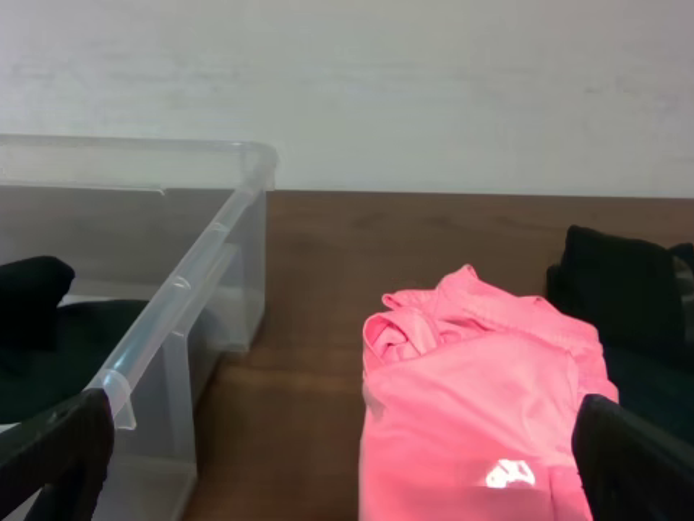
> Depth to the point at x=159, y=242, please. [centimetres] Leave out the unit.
39.4
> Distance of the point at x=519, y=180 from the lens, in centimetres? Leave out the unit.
60.8
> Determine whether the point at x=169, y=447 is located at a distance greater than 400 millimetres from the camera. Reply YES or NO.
NO
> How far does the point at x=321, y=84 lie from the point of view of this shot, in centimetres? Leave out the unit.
55.3
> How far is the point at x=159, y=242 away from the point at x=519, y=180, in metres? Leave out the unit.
0.447
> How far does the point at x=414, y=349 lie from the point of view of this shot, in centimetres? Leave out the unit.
26.6
